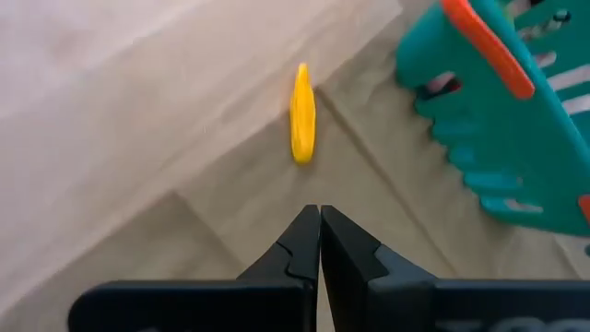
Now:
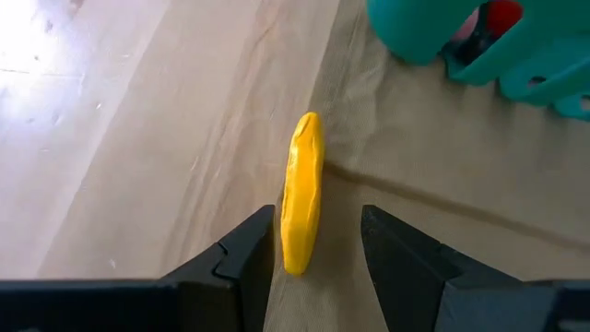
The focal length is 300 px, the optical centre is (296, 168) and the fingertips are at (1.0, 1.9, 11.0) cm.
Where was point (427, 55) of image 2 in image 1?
[412, 84]
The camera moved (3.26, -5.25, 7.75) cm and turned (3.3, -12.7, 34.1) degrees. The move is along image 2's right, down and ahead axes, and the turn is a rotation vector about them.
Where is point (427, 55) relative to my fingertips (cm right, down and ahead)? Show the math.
In image 1: (412, 84)
Lens distortion: small
Without the rotation = (412, 84) rotated by (-3.3, 12.7, -34.1) degrees = (418, 21)
Shift in y = 21 - 55 = -34 px
Pixels from centre = 21 - 168 = -147 px
Depth = (focal length * move down - pixels from centre * move ahead) / shift = (300 * (-5.25) - (-147) * 7.75) / (-34) = (-1575 - (-1139.25)) / (-34) = -435.75 / (-34) = 12.8 cm
Right of the camera = (x - centre x) * depth / focal length = (427 - 296) * 12.8 / 300 = 5.6 cm
Down from the camera = (y - centre y) * depth / focal length = (55 - 168) * 12.8 / 300 = -4.8 cm
Offset = (right, down, depth) - fingertips = (5.6, -4.8, 12.8) - (1.0, 1.9, 11.0) = (4.6, -6.7, 1.8) cm
Between the fingers? no
